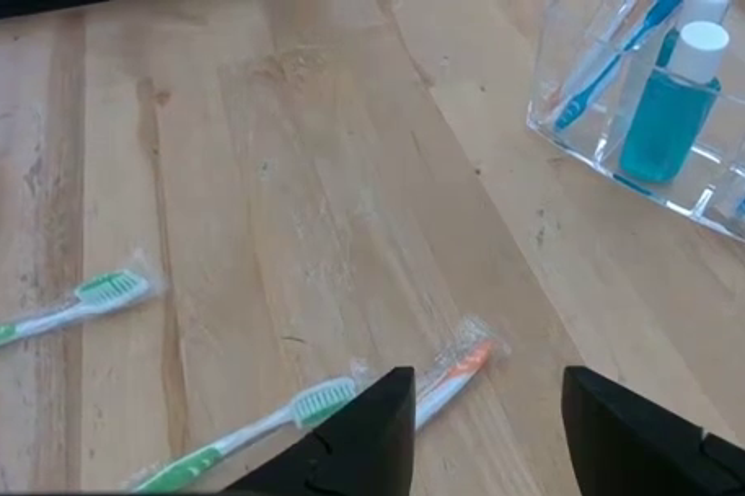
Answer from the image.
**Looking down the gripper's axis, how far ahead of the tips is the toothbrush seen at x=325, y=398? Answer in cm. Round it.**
Around 11 cm to go.

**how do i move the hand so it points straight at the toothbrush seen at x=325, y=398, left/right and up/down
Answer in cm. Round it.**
6 cm left and 7 cm down in the gripper frame.

